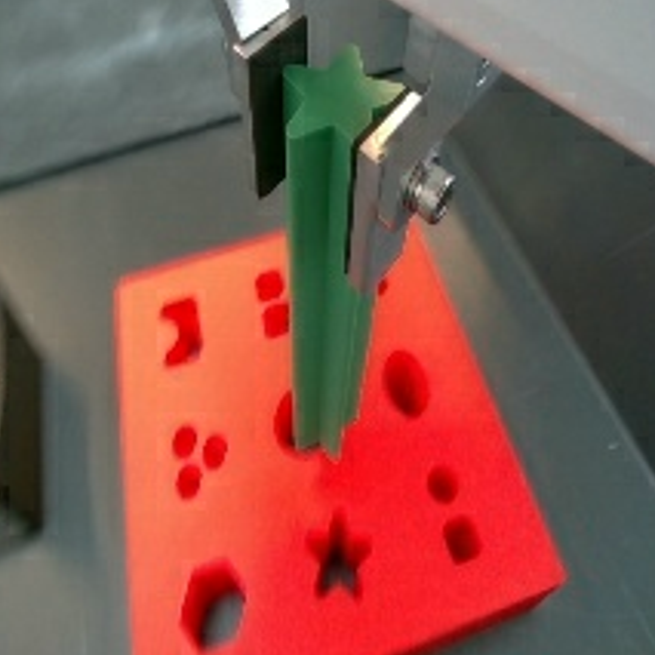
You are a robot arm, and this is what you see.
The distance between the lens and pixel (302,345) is 186 millimetres.
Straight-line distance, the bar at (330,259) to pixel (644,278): 276 millimetres.
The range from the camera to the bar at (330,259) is 159 millimetres.
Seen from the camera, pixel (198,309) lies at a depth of 338 millimetres.
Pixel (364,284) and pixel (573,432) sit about 284 millimetres from each other.
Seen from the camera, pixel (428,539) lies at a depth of 272 millimetres.
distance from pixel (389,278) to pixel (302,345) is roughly 178 millimetres
